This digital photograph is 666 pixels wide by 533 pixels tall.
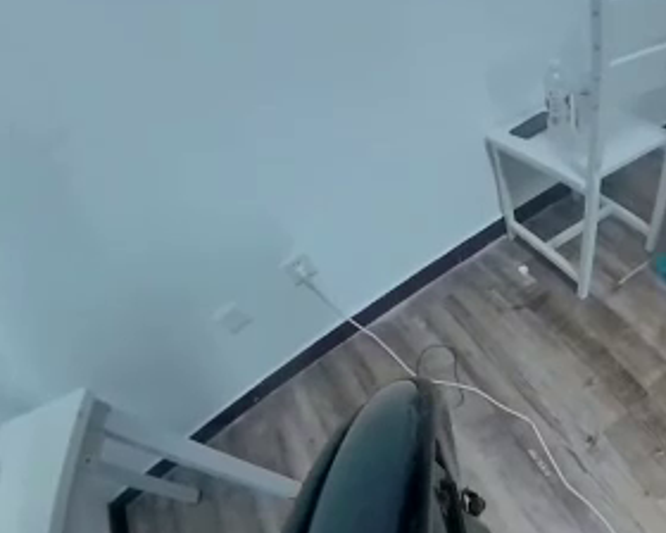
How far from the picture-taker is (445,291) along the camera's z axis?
1.290 meters

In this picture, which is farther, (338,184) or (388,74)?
(338,184)

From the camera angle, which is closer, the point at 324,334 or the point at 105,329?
the point at 105,329

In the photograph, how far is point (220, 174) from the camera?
36.20 inches

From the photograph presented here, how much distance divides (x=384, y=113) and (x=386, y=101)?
3.1 cm

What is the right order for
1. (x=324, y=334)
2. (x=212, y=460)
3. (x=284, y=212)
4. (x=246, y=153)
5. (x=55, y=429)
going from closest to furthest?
(x=55, y=429)
(x=212, y=460)
(x=246, y=153)
(x=284, y=212)
(x=324, y=334)

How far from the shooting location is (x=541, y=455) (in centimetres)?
75.9

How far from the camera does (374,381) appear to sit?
1.160m

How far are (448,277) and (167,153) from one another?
0.989 metres

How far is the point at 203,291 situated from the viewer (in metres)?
1.050

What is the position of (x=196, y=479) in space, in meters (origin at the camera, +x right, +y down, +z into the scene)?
(-0.589, 0.823, 1.249)

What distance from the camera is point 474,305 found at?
46.94 inches

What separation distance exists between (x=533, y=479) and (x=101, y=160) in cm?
131.2

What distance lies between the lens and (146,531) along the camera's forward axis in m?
1.193

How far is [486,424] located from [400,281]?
23.33 inches

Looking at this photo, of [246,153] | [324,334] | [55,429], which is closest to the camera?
[55,429]

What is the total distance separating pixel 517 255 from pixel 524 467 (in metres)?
0.779

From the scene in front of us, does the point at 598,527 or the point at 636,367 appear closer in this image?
the point at 598,527

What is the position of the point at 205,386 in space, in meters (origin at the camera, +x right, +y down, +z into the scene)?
(-0.465, 0.405, 1.212)

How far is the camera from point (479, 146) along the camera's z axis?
112.3 centimetres

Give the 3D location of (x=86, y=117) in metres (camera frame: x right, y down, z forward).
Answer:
(-0.524, -0.352, 0.743)

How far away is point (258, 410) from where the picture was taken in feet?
4.335

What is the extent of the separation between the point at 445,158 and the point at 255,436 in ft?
3.825
